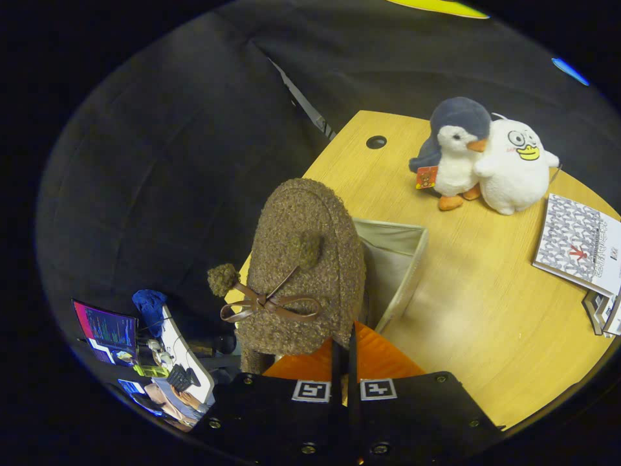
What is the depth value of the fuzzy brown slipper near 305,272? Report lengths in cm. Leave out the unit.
12.6
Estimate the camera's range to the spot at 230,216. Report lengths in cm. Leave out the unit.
90.0
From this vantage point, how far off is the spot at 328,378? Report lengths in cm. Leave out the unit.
7.2
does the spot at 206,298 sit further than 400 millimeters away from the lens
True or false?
True.
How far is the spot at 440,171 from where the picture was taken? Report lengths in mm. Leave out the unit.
288
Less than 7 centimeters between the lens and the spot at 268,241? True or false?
False.
